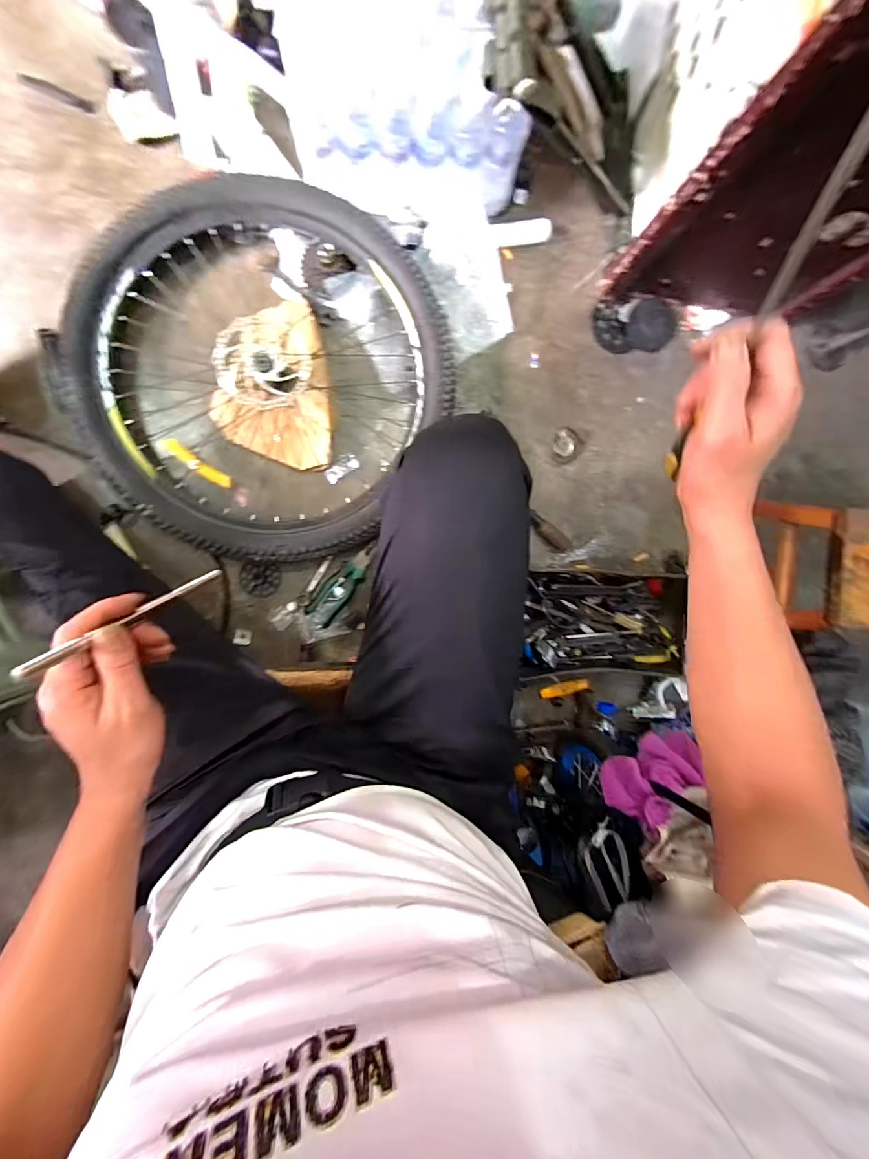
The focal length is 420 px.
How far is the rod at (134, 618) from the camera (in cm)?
33.2
